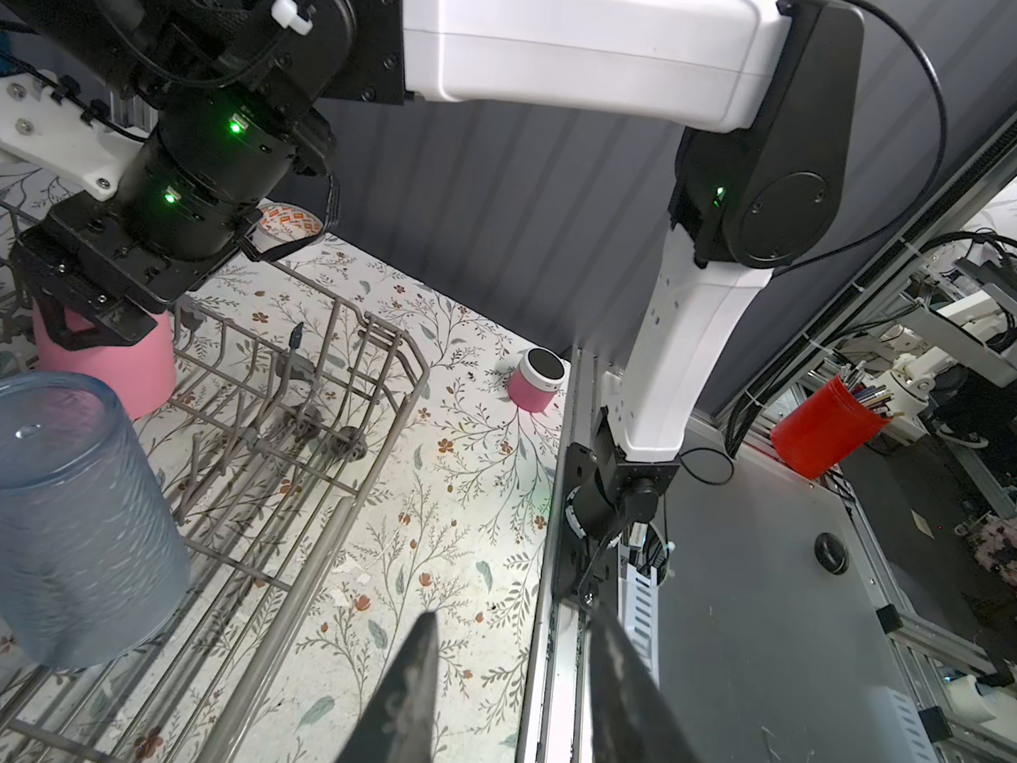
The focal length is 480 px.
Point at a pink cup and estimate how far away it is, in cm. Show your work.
Location: (538, 375)
Edges: (522, 409), (551, 352)
Size in the image = √((551 − 522)² + (409 − 352)²) = 64 px
Actual size ≈ 8.0 cm
Depth = focal length × actual size ÷ size in the image = 480 × 8.0 ÷ 64 = 60.0 cm
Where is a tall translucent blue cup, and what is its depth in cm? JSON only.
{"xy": [37, 470], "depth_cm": 19.7}
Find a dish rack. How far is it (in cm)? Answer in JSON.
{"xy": [268, 455], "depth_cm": 40.3}
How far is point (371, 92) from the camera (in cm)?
22.6
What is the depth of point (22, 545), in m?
0.206
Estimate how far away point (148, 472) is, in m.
0.253
